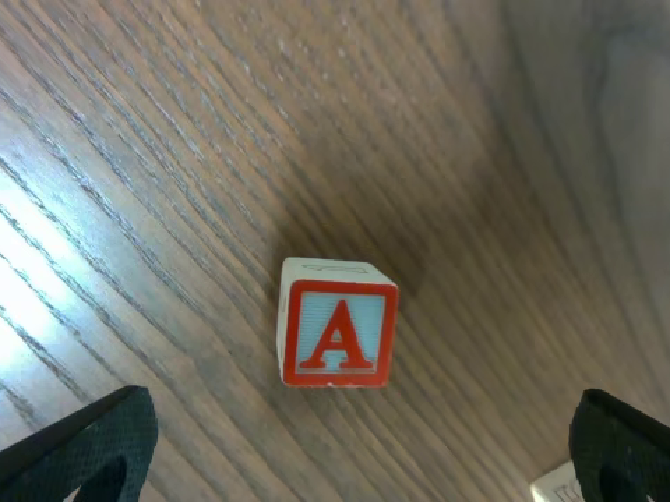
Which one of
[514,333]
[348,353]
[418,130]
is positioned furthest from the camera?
[514,333]

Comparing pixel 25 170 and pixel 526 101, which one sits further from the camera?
pixel 526 101

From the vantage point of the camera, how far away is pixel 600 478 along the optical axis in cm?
8.2

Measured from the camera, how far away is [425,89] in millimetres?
146

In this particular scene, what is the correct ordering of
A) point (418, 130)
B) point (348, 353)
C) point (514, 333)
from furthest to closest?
point (514, 333) > point (418, 130) > point (348, 353)

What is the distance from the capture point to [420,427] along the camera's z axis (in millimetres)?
169

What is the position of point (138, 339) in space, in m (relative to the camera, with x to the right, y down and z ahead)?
(-0.061, 0.028, 0.145)

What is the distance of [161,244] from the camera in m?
0.141

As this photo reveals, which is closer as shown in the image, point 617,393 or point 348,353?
point 348,353

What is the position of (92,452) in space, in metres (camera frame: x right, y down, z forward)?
(-0.040, 0.034, 0.077)

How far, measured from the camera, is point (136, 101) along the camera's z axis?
13.3cm

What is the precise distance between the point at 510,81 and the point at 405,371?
0.354ft

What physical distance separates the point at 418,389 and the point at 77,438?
0.119 m

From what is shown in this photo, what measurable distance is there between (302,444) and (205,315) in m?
0.058

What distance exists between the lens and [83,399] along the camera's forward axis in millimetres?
145

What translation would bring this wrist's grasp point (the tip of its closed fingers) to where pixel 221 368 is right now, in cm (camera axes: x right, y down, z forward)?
(-4.1, 0.5, 5.6)

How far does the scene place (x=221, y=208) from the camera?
14.2 cm

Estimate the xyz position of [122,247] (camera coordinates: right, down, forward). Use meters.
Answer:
(-0.063, -0.001, 0.139)

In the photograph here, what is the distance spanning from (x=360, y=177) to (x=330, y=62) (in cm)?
3.7

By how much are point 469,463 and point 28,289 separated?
165mm

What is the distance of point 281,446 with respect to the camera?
16.0 centimetres

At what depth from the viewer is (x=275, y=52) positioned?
5.38 inches

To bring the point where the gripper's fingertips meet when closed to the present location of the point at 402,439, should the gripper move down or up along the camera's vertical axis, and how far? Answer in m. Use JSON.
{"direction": "down", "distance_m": 0.037}

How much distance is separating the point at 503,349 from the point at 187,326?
4.47 inches

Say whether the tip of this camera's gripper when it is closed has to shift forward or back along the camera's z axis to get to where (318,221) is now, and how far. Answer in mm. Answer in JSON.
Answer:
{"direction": "forward", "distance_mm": 53}

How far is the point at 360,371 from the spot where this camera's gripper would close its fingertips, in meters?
0.030
